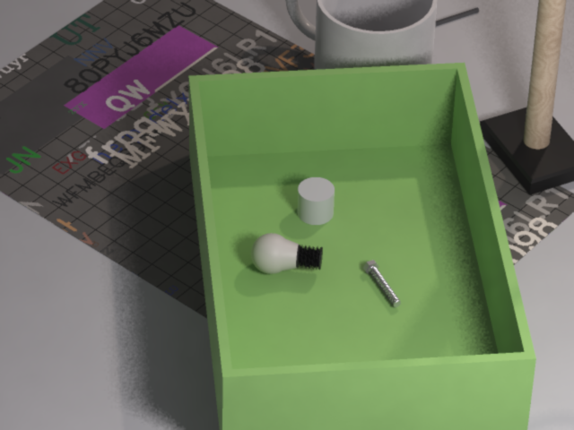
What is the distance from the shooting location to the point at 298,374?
1588 mm

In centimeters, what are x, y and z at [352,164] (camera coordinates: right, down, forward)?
(4.8, -3.7, 184.5)

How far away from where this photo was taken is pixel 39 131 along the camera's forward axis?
1.870 metres

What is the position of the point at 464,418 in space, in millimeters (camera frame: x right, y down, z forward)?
(115, 132, 1632)

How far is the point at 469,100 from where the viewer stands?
178.9 cm

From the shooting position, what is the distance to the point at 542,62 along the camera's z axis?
179.0 cm

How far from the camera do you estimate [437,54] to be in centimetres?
194.7

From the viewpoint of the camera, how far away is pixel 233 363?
169.3cm

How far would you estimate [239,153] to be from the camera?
6.068 ft

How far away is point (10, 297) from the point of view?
1740 millimetres

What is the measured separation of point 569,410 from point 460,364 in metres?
0.113

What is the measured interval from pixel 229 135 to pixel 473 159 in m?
0.188

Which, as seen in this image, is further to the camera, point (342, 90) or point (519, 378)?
point (342, 90)

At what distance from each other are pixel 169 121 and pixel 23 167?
0.387 feet

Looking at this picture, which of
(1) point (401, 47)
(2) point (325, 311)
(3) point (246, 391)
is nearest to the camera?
(3) point (246, 391)

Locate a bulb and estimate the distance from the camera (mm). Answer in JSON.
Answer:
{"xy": [282, 254], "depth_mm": 1740}

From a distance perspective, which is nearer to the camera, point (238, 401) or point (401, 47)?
point (238, 401)

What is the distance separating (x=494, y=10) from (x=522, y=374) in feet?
1.519
